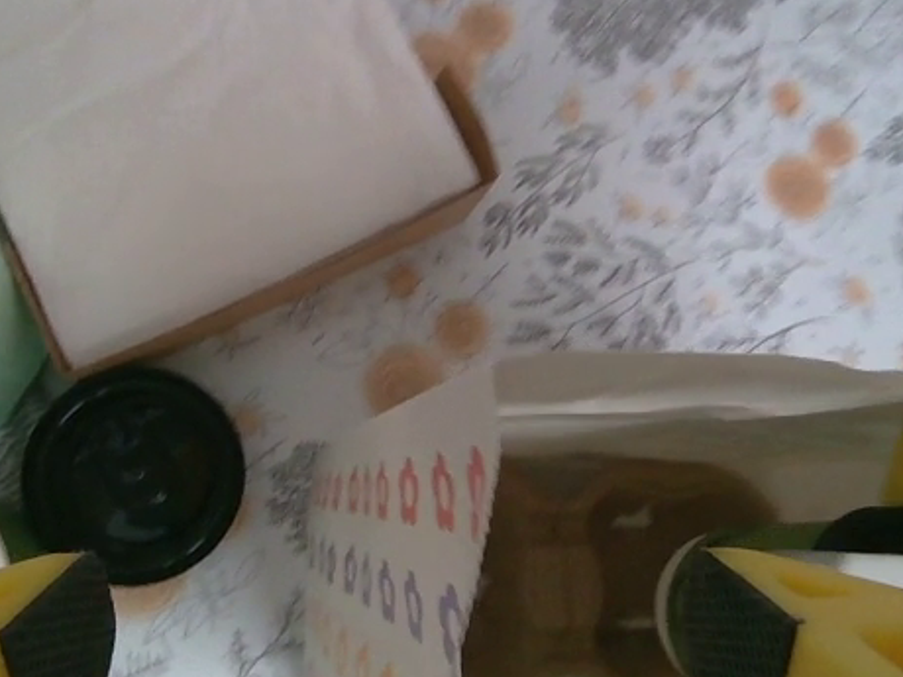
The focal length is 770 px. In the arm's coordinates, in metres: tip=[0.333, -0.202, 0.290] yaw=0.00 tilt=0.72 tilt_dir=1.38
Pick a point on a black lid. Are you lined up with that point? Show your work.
Black lid: pixel (132, 468)
Spot straight below the gripper: (296, 525)
Offset right in the image ≈ -0.073 m
Offset up in the image ≈ 0.026 m
Image right, in the arm's axes = (cos(yaw), sin(yaw)) = (cos(0.00), sin(0.00)) = (1.000, 0.000)
Image up, in the arm's axes = (-sin(yaw), cos(yaw)) = (0.000, 1.000)
Move = offset right · image right + offset up · image up = -0.073 · (1.000, 0.000) + 0.026 · (0.000, 1.000) = (-0.073, 0.026) m
New position = tip + move = (0.333, -0.202) + (-0.073, 0.026) = (0.260, -0.176) m
Length of the move = √((-0.073)² + 0.026²) = 0.077 m
Lined up (within 0.02 m)? 0.077 ≥ 0.02, so no
